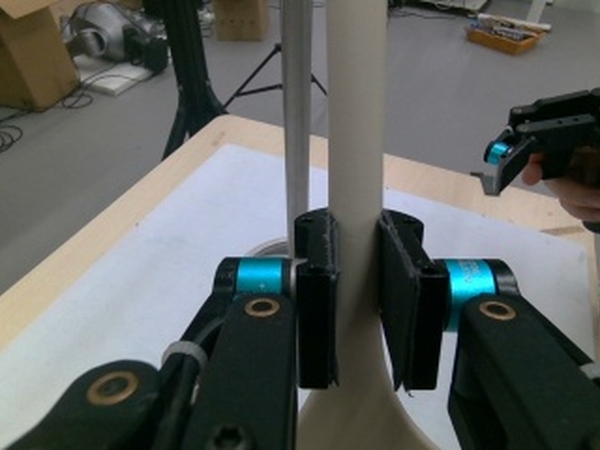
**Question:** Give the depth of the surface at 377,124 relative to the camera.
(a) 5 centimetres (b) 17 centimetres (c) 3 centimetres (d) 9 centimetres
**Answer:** d

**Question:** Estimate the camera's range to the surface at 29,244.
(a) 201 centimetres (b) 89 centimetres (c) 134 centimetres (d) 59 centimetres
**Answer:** c

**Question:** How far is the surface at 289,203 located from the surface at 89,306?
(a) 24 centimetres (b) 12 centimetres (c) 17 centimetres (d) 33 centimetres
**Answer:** a

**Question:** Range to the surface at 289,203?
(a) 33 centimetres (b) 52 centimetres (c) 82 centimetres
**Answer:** a

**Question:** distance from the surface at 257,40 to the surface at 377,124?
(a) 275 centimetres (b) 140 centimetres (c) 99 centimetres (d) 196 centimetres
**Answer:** a

